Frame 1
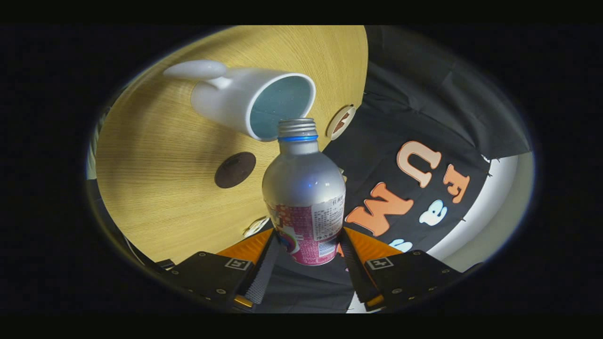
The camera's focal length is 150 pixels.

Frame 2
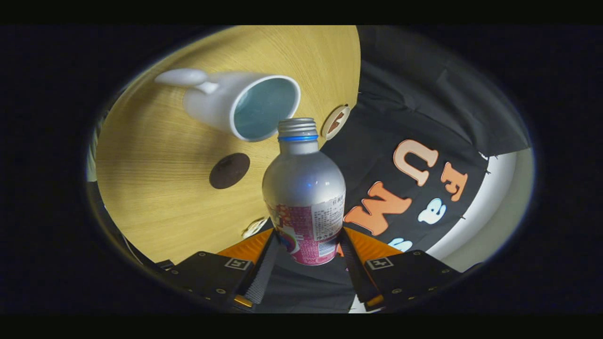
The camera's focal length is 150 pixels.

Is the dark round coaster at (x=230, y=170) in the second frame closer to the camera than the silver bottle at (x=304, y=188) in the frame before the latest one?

No.

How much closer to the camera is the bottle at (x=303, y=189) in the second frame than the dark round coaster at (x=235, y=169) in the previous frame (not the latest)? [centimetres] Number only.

19

